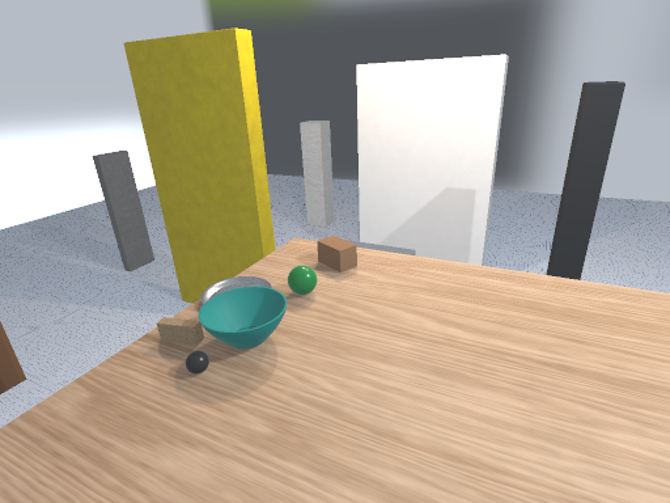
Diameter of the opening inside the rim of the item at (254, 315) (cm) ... 15.9
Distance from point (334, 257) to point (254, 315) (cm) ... 29.6
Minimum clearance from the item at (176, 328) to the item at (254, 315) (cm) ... 1.8
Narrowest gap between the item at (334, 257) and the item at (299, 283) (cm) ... 10.0
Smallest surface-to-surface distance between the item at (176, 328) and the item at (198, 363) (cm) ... 6.1
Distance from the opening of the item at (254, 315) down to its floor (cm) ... 6.8
